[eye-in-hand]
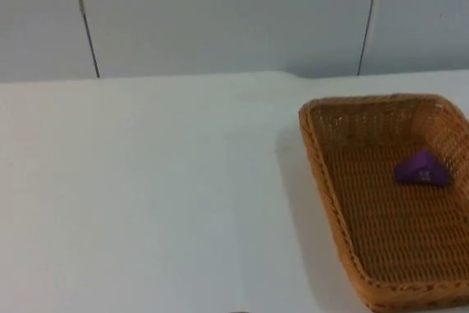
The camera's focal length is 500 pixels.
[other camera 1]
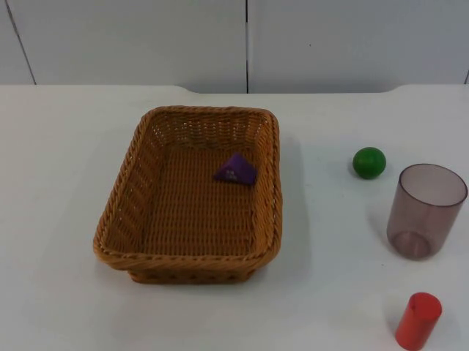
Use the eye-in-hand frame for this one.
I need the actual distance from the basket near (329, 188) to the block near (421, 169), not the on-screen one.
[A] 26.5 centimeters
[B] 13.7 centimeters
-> [B]
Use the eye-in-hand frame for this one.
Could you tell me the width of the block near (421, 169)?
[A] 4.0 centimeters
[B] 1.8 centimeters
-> [A]
